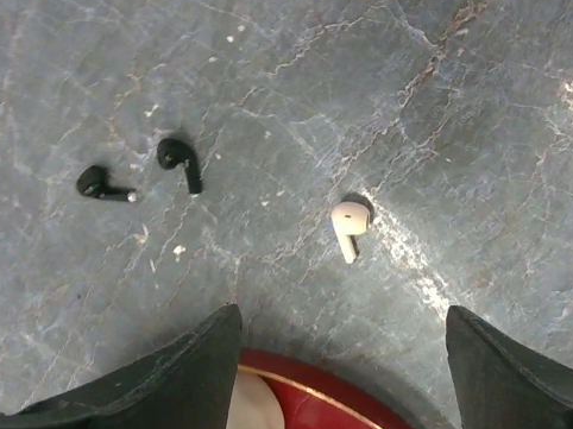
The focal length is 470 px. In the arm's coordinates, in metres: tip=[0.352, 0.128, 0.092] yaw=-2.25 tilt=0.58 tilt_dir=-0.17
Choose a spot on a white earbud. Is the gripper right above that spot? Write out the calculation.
White earbud: at (350, 216)
Spot straight below the gripper: (396, 235)
Offset right in the picture: about -0.019 m
Offset up in the picture: about 0.011 m
Picture right, in the arm's axes = (cos(yaw), sin(yaw)) = (cos(-2.25), sin(-2.25)) = (-0.628, -0.778)
Picture up, in the arm's axes = (-sin(yaw), cos(yaw)) = (0.778, -0.628)
Move = offset right * picture right + offset up * picture up = -0.019 * (-0.628, -0.778) + 0.011 * (0.778, -0.628) = (0.020, 0.008) m
Target = tip + move = (0.352, 0.128) + (0.020, 0.008) = (0.372, 0.136) m
Distance to move = sqrt(0.020^2 + 0.008^2) = 0.022 m
Lined up (within 0.02 m)? 0.022 >= 0.02, so no
